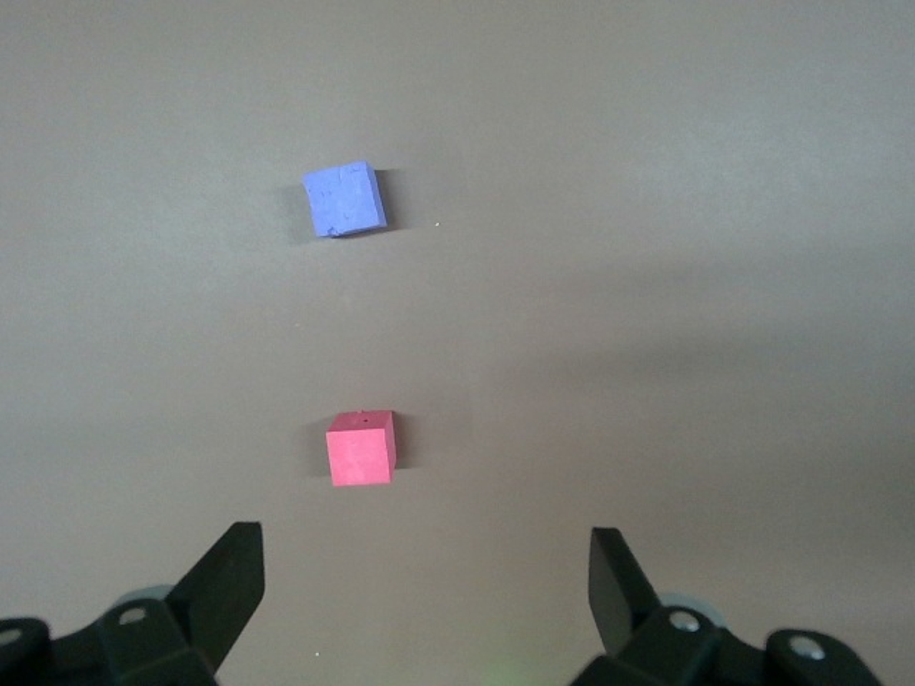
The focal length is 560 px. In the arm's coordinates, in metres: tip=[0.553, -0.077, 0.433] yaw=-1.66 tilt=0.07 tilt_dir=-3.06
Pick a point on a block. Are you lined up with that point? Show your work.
Block: pixel (345, 199)
Spot straight below the gripper: (448, 344)
Error right in the image ≈ -0.091 m
Error up in the image ≈ 0.147 m
Image right, in the arm's axes = (cos(yaw), sin(yaw)) = (cos(-1.66), sin(-1.66)) = (-0.089, -0.996)
Image up, in the arm's axes = (-sin(yaw), cos(yaw)) = (0.996, -0.089)
Move = error right · image right + error up · image up = -0.091 · (-0.089, -0.996) + 0.147 · (0.996, -0.089) = (0.155, 0.078) m
Goal = tip + move = (0.553, -0.077) + (0.155, 0.078) = (0.708, 0.001) m
Length of the move = √(0.155² + 0.078²) = 0.174 m
Lined up (within 0.02 m)? 0.174 ≥ 0.02, so no
